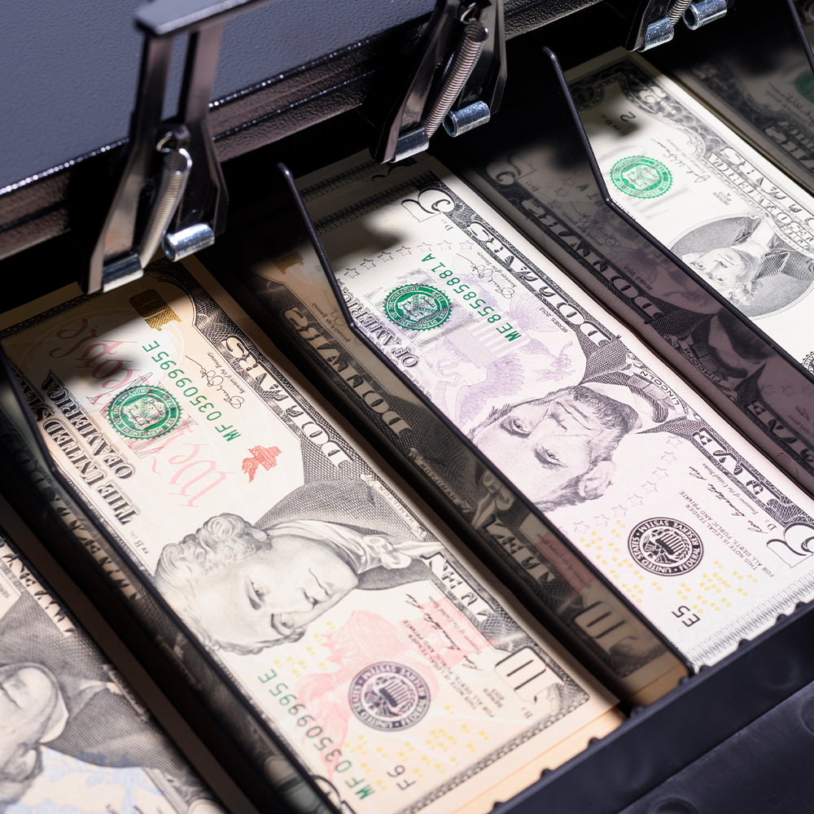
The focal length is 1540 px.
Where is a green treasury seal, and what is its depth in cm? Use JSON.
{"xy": [143, 412], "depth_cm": 36.6}
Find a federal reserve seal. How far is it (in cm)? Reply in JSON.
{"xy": [389, 696], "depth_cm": 33.6}
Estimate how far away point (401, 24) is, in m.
0.34
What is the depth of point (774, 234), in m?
0.41
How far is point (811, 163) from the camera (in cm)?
42.5
